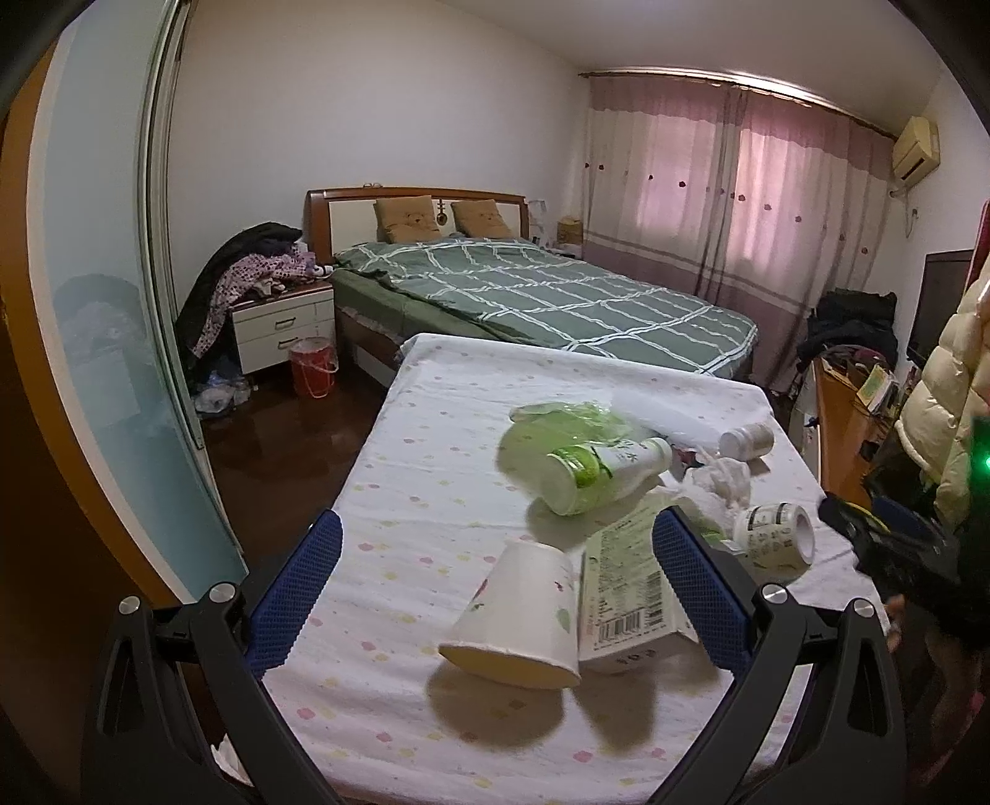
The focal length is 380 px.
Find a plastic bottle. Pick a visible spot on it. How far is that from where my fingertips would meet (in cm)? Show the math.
Where the fingertips would meet: pixel (490, 506), depth ≈ 13.1 cm
Plastic bottle: pixel (586, 476), depth ≈ 31.2 cm
Forward = object depth - fingertip depth = 31.2 - 13.1 = 18.1 cm
Right of the fingertips ≈ 8.1 cm
Down from the fingertips ≈ 2.3 cm
Distance = sqrt(forward^2 + right^2 + down^2) = sqrt(18.1^2 + 8.1^2 + 2.3^2) = 20.0 cm
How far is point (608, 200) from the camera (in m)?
3.161
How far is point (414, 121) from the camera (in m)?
2.107
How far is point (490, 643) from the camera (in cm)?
18.4
